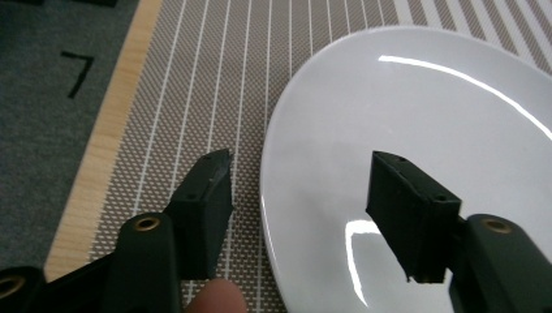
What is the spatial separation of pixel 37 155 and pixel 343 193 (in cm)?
82.1

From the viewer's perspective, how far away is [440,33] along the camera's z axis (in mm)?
168

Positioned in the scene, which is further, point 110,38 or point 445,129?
point 110,38

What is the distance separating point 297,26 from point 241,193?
0.111 m

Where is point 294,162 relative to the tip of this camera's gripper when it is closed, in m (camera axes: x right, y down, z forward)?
(-0.001, -0.005, 0.010)

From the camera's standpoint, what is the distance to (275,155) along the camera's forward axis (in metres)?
0.118

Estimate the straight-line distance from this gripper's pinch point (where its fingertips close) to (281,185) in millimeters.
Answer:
9

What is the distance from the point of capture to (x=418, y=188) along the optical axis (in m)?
0.072

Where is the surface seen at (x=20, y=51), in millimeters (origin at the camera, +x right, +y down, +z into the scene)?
(-714, -293, 783)

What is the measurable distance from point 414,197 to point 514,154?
136 mm

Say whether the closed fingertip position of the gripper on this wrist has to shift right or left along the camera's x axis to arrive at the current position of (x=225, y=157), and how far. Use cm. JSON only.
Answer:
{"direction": "left", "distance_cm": 2.6}

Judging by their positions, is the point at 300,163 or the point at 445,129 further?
the point at 445,129

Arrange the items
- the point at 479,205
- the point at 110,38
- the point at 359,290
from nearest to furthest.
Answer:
the point at 359,290
the point at 479,205
the point at 110,38

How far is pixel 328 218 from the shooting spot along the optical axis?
12.1 cm

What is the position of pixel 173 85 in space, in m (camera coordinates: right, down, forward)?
(-0.051, -0.035, 0.140)

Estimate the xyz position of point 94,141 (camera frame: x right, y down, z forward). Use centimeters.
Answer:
(-7.9, -0.7, 12.2)

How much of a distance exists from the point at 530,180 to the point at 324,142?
4.73 inches

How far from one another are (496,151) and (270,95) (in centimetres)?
13.2

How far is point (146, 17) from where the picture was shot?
15.5 cm

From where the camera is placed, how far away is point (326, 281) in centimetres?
10.8

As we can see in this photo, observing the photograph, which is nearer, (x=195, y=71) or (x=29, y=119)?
(x=195, y=71)

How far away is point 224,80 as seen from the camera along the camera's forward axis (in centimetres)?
14.6

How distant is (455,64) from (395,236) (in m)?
0.142

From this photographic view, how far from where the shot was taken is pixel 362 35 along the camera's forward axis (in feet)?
0.509

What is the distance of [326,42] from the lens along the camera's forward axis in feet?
0.560

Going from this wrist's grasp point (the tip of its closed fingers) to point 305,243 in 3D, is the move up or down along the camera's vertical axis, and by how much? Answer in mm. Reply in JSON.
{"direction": "down", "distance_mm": 26}

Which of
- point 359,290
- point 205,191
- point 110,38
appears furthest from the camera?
point 110,38
